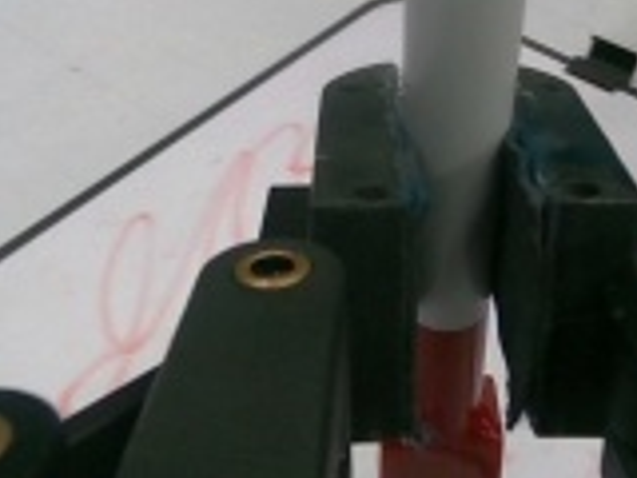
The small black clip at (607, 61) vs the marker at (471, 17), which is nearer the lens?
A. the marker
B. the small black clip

A

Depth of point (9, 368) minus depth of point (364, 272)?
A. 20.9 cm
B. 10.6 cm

B

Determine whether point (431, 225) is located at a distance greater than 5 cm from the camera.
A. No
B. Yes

B

